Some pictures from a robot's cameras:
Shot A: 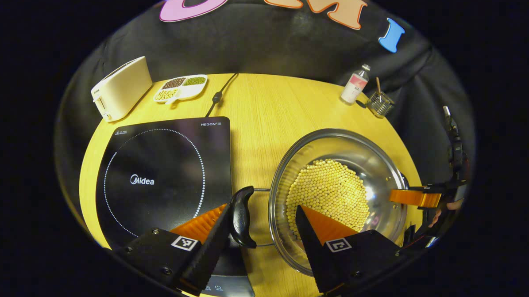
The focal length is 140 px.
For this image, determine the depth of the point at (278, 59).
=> The range from the camera to the point at (278, 59) is 38.7 centimeters.
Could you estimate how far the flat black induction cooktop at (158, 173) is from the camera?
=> Looking through the camera, the flat black induction cooktop at (158, 173) is about 14.5 centimeters away.
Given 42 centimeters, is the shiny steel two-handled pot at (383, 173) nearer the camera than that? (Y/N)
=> Y
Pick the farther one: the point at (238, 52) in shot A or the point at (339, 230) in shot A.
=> Of the point at (238, 52) in shot A and the point at (339, 230) in shot A, the camera is farther from the point at (238, 52) in shot A.
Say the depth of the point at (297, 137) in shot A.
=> Along the camera's viewing axis, the point at (297, 137) in shot A is 28.0 centimeters out.
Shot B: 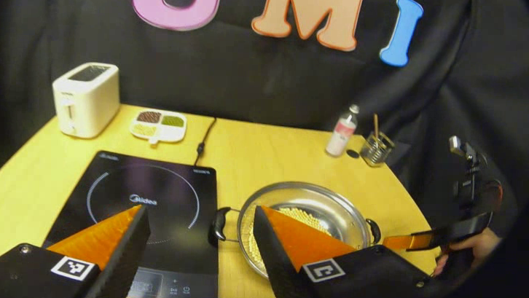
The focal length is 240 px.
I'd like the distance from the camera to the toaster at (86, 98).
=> The distance between the lens and the toaster at (86, 98) is 39.2 centimeters.
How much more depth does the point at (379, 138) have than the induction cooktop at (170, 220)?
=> With the induction cooktop at (170, 220) set to zero depth, the point at (379, 138) sits at 43.9 centimeters.
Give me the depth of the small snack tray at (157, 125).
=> In this image, the depth of the small snack tray at (157, 125) is roughly 59.2 centimeters.
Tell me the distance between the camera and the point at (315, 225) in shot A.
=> The distance from the camera to the point at (315, 225) in shot A comes out to 9.6 centimeters.
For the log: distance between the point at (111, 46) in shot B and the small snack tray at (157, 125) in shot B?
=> The estimated distance from the small snack tray at (157, 125) in shot B to the point at (111, 46) in shot B is 31.0 centimeters.
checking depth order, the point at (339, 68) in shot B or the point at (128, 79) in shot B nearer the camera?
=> The point at (339, 68) in shot B and the point at (128, 79) in shot B differ in depth, and the closer of them is the point at (128, 79) in shot B.
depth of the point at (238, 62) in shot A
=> The camera sees the point at (238, 62) in shot A at a depth of 38.6 centimeters.
